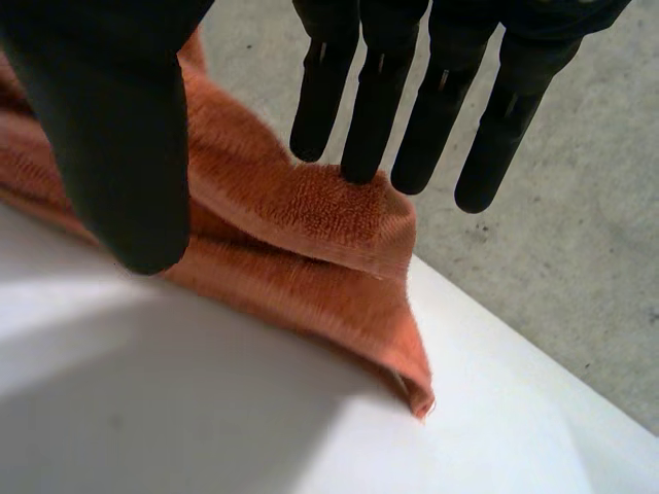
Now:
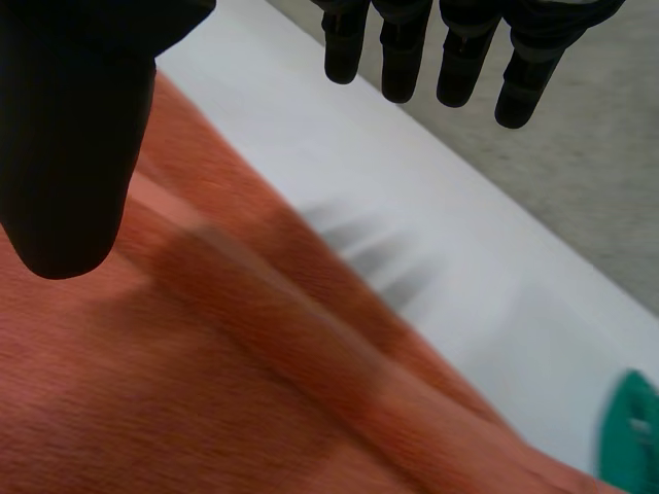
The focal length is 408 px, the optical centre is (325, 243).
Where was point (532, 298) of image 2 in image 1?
[578, 444]
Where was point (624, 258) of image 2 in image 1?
[603, 368]
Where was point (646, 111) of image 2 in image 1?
[605, 227]
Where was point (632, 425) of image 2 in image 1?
out of view
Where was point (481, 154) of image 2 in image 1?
[452, 264]
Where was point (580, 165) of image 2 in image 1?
[551, 275]
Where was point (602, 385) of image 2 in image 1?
out of view
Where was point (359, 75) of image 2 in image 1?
hidden
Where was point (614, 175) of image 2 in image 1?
[584, 286]
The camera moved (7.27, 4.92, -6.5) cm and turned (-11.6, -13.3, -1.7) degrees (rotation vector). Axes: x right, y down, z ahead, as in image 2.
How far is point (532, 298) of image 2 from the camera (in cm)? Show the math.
In image 1: (578, 444)
Lens distortion: small
Without the rotation = (578, 444) rotated by (11.6, 13.3, 1.7) degrees = (697, 386)
Disparity in x = 697 − 532 = 165 px
Pixels from centre = 697 − 325 = 372 px
Depth = (focal length × move right − pixels from centre × move ahead) ÷ disparity = (408 × 7.27 − 372 × (-6.5)) ÷ 165 = (2966.16 − (-2418)) ÷ 165 = 5384.16 ÷ 165 = 32.6 cm
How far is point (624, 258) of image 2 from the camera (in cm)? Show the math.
In image 1: (603, 368)
Lens distortion: small
Without the rotation = (603, 368) rotated by (11.6, 13.3, 1.7) degrees = (748, 309)
Disparity in x = 748 − 624 = 124 px
Pixels from centre = 748 − 325 = 423 px
Depth = (focal length × move right − pixels from centre × move ahead) ÷ disparity = (408 × 7.27 − 423 × (-6.5)) ÷ 124 = (2966.16 − (-2749.5)) ÷ 124 = 5715.66 ÷ 124 = 46.1 cm
